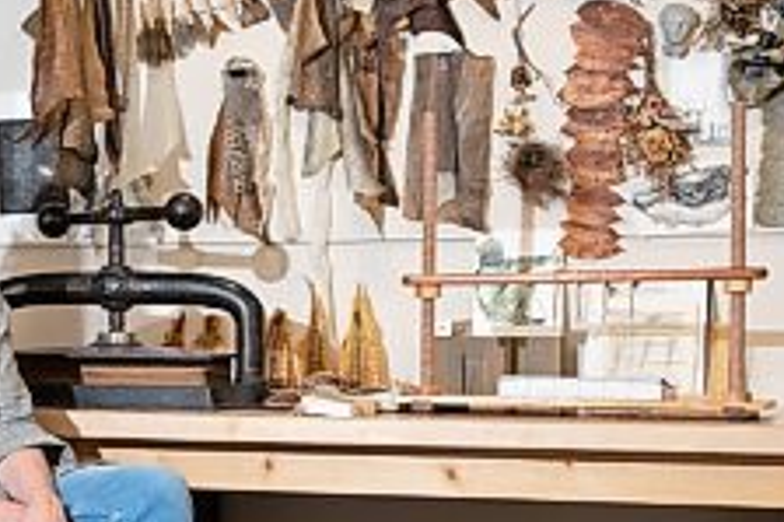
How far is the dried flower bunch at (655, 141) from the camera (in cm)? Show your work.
Edge pixels: (656, 84), (656, 186)
True size ≈ 19.6 cm
Apparent size = 186 - 84 = 102 px
Focal length ≈ 1720 px
Distance from the camera = focal length * true size / apparent size = 1720 * 19.6 / 102 = 330.5 cm
